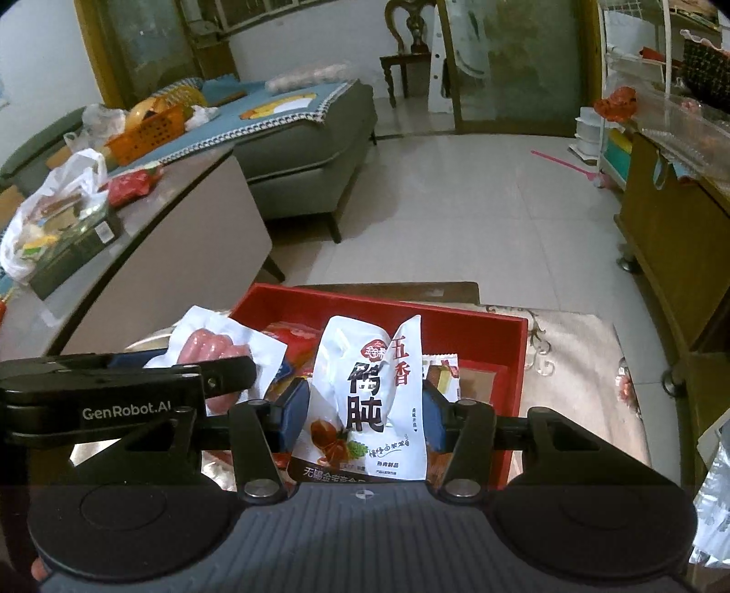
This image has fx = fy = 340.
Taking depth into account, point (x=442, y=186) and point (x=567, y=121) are 36 inches apart.
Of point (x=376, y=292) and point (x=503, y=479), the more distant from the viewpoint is point (x=376, y=292).
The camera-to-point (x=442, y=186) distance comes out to 44 inches.
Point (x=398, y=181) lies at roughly 48 inches from the camera.
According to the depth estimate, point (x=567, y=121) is 51 inches from the camera.
